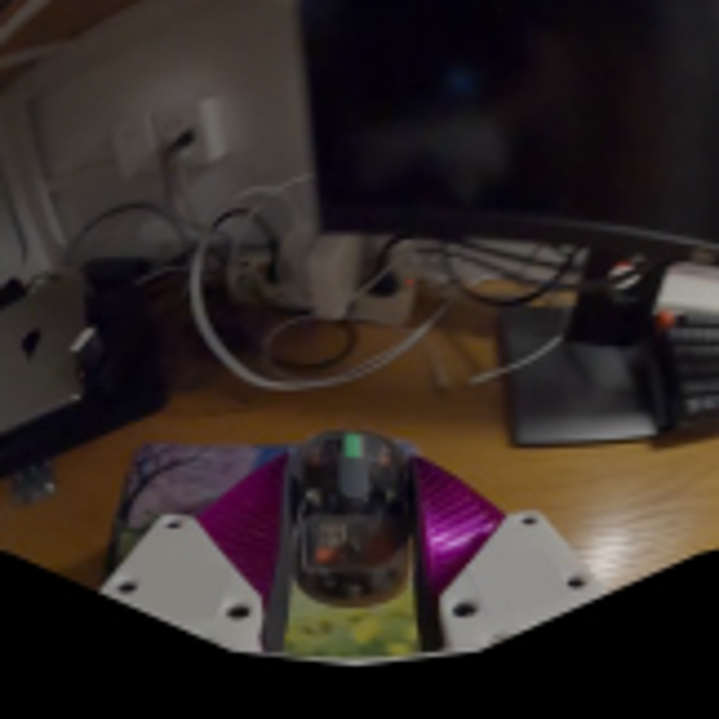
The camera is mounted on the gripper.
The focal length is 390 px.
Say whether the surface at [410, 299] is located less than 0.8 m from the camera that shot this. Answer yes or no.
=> Yes.
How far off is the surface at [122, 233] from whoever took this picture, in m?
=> 0.553
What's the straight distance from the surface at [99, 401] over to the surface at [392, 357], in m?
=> 0.314
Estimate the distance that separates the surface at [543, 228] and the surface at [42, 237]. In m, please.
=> 0.827
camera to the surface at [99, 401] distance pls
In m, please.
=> 0.333
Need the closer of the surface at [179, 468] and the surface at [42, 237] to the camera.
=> surface at [179, 468]
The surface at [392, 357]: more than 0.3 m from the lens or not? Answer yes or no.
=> Yes.
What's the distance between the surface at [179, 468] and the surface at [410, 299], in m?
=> 0.307
